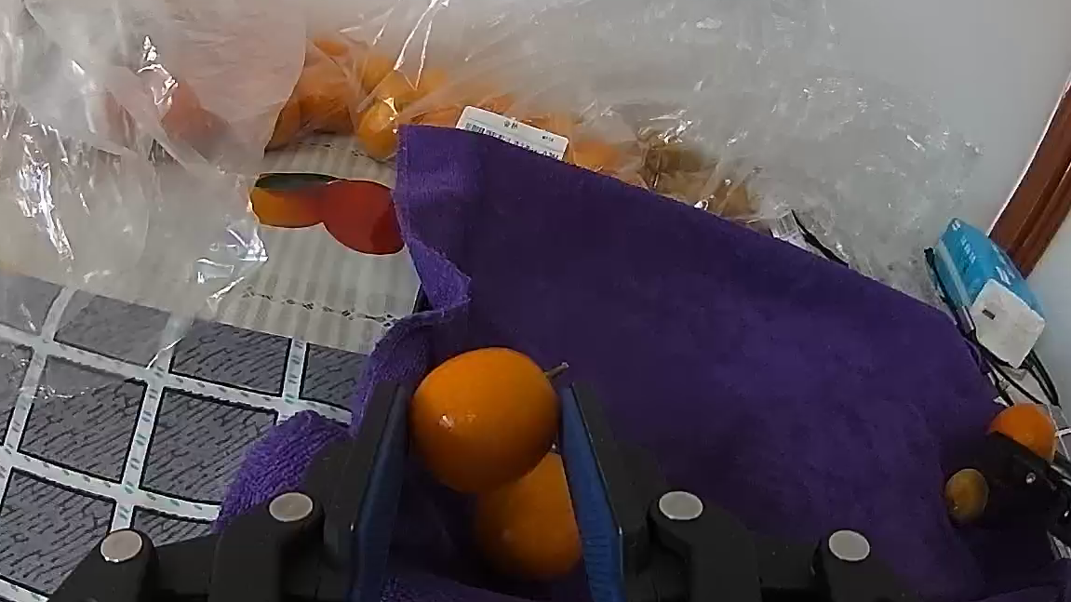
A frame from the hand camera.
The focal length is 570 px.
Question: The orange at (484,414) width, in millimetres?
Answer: 29 mm

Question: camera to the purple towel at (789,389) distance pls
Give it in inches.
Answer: 9.3 in

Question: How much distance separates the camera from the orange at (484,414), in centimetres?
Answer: 10.3 cm

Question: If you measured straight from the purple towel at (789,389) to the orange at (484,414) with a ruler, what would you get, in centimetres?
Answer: 19.8 cm

